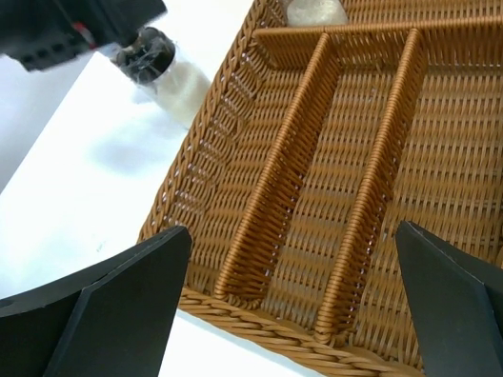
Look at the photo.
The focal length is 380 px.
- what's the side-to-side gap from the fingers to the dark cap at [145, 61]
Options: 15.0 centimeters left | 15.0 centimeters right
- 15.0 centimeters left
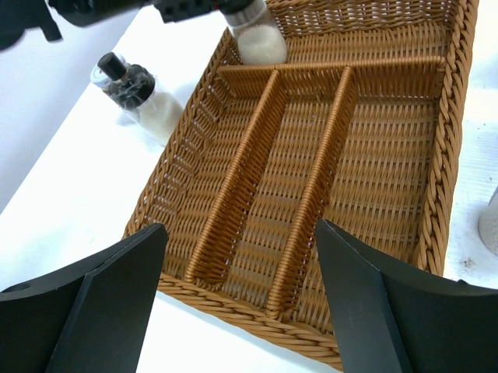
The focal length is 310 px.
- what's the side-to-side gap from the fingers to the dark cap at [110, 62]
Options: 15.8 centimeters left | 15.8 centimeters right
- 15.8 centimeters left
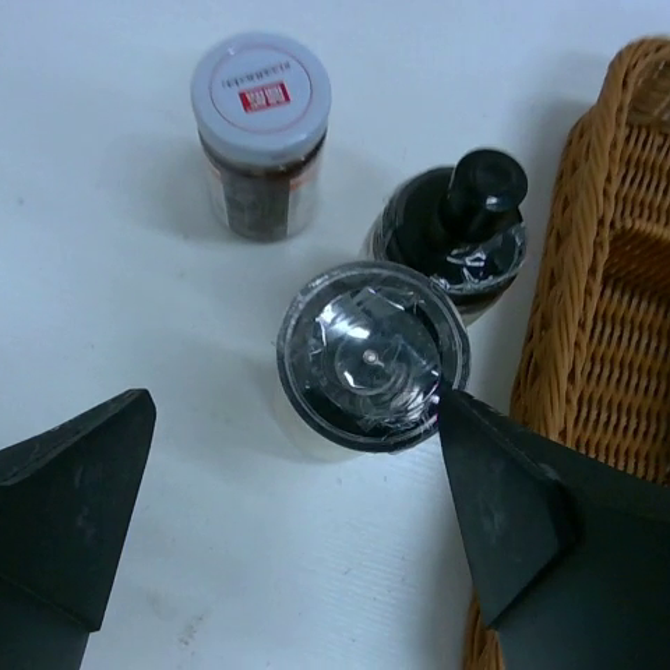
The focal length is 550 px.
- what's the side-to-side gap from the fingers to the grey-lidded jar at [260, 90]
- 1.7 centimeters left.
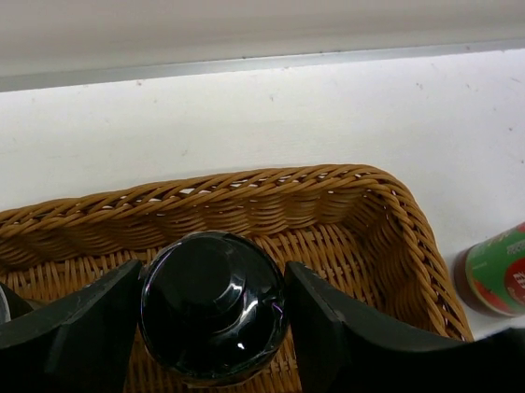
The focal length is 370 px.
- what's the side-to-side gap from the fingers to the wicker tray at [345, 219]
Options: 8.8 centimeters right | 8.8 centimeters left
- 8.8 centimeters right
